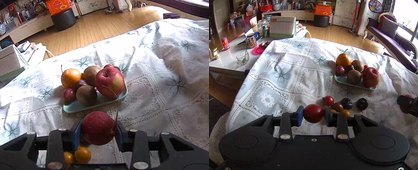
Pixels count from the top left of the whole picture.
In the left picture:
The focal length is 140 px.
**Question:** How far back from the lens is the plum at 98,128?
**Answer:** 4.7in.

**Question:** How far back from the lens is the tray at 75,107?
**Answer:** 16.0in.

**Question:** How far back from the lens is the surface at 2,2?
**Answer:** 87.4in.

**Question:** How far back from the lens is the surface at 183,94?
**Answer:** 13.5in.

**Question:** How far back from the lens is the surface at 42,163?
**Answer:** 11.6in.

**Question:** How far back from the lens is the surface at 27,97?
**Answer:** 18.6in.

